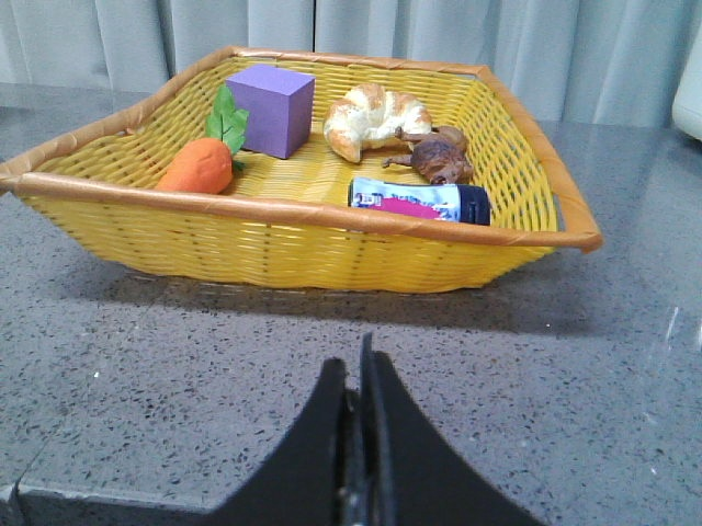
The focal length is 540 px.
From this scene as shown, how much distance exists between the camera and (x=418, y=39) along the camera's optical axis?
70.2 cm

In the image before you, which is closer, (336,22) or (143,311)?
(143,311)

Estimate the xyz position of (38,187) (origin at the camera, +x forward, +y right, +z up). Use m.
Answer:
(0.244, -0.138, 0.028)

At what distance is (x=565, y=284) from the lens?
0.33 metres

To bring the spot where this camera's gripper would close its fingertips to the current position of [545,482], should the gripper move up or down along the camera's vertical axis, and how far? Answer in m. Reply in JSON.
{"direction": "down", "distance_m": 0.052}

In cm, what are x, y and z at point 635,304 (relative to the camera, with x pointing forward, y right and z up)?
(31.1, 16.4, -3.1)

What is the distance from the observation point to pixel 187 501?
0.18 metres

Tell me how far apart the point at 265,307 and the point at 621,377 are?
176mm

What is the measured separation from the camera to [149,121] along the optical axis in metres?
0.41

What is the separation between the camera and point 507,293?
12.32 inches

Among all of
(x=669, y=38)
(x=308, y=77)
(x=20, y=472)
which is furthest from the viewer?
(x=669, y=38)

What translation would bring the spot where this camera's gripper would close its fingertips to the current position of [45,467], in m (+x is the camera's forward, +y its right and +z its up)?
(0.076, -0.110, -0.045)

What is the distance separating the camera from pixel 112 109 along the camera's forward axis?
655 mm

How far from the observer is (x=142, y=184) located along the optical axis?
0.36 m

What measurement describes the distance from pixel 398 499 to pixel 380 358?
0.05 meters

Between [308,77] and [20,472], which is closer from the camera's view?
[20,472]

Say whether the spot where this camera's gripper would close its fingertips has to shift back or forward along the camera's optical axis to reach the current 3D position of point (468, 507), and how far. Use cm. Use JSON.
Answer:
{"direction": "back", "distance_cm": 5.3}

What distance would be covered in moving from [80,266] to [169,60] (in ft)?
1.70

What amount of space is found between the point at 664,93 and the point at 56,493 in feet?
2.55

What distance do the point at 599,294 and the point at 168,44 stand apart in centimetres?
64.6

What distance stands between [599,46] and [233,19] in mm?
471

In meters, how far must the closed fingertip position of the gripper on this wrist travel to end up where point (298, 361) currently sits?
0.14

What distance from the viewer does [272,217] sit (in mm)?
242

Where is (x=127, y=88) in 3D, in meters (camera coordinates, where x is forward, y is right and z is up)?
(0.752, -0.304, 0.224)

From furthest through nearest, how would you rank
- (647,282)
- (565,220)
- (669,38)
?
(669,38) → (647,282) → (565,220)

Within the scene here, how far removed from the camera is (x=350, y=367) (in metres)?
0.11

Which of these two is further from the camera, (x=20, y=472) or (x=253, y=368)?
(x=253, y=368)
